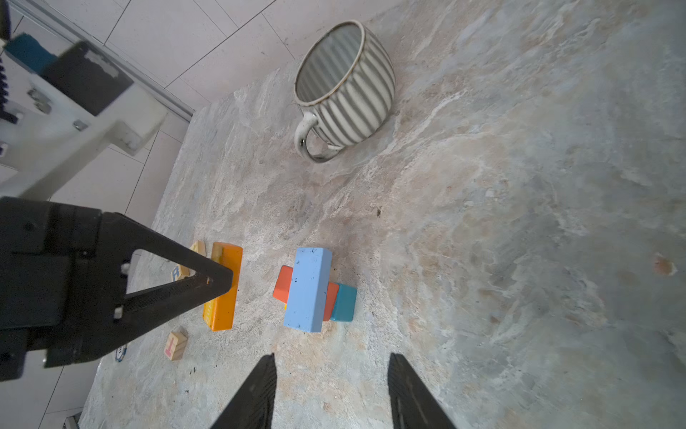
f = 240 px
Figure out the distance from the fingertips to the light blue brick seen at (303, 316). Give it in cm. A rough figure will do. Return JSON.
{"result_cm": 9}
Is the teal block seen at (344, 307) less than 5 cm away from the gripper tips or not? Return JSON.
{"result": false}
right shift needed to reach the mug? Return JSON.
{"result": true}
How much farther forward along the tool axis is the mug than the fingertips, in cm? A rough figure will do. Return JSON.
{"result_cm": 18}
